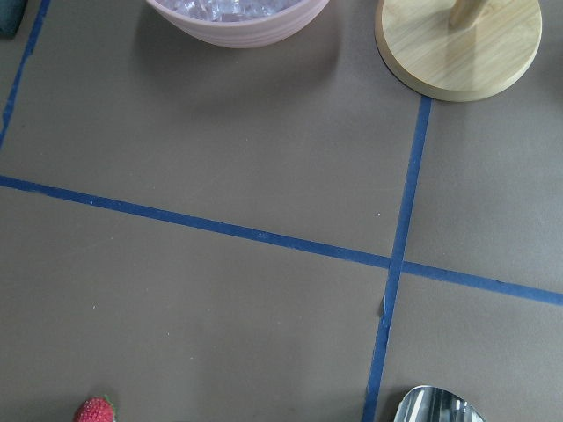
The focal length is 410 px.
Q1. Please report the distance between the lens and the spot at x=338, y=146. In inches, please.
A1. 14.7 in

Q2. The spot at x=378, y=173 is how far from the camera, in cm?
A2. 36.7 cm

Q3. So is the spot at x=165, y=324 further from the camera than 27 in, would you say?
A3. nope

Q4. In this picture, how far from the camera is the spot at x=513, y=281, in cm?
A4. 34.5 cm

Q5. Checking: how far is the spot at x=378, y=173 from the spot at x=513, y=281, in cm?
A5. 14.6 cm

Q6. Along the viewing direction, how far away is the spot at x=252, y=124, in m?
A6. 0.383 m

